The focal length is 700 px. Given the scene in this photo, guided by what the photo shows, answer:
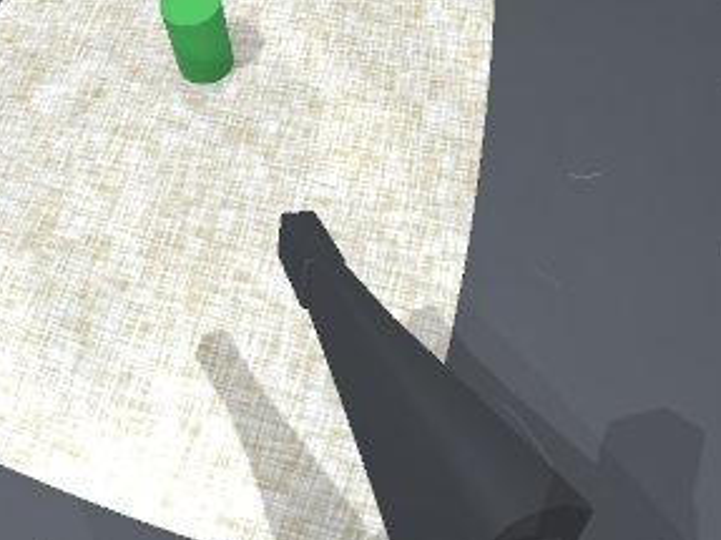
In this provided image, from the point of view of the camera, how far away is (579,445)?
0.959ft

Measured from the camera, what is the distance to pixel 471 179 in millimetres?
328

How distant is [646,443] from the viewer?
11.56 inches

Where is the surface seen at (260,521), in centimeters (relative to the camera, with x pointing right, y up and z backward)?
(-3.5, -10.2, -27.3)

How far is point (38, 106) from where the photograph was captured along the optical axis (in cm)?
33.0

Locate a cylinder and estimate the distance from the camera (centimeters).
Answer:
[197, 31], 29.8 centimeters

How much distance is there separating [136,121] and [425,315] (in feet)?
0.555

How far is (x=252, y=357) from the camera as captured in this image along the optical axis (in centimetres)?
29.5

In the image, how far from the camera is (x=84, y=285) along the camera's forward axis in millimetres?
300

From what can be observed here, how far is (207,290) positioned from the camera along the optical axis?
303mm

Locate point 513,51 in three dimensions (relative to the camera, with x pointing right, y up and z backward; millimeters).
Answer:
(86, 109, -356)

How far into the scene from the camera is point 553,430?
0.294m
